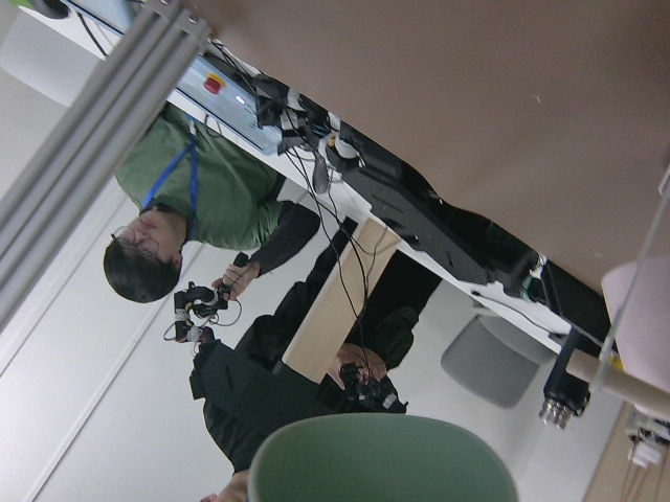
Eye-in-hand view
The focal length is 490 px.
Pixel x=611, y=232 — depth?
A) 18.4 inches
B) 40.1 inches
A) 18.4 inches
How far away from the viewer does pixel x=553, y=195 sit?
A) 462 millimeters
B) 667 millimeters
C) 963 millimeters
A) 462 millimeters
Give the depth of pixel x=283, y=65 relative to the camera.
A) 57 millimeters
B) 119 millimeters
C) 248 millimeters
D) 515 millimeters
D) 515 millimeters
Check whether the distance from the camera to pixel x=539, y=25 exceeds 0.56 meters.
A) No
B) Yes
A) No
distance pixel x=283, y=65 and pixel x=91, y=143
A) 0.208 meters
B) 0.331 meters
A) 0.208 meters
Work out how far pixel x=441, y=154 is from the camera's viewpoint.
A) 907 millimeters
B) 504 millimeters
B) 504 millimeters
